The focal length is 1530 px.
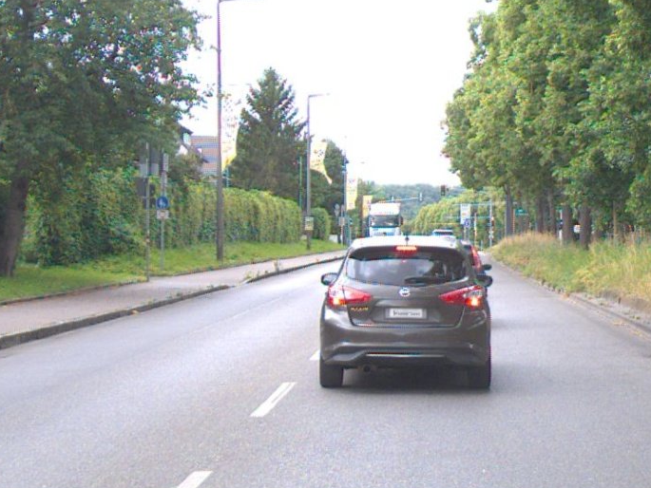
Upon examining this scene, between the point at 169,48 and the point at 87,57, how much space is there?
2.01 meters

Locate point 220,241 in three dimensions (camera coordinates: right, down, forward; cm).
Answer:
(-538, -10, 7965)

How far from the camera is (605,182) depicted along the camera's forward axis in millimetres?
46739

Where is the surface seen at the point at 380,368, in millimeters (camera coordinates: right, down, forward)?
(553, 1187, 15262)

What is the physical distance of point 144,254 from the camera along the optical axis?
5565 cm

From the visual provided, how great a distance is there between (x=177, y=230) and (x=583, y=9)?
3742 centimetres

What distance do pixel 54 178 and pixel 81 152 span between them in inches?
105

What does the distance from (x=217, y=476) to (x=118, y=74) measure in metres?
30.7

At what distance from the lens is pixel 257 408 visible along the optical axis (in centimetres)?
1425

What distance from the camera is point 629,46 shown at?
25.2 meters

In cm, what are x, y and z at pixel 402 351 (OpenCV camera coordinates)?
(75, 100, 1493)

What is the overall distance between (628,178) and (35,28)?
19.3 meters

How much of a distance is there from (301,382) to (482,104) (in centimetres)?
5996

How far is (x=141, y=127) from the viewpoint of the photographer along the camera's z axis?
3969 centimetres

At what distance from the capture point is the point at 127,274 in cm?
4721

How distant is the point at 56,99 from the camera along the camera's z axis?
38.3 m

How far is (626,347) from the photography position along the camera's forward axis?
22173mm

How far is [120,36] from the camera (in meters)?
37.5
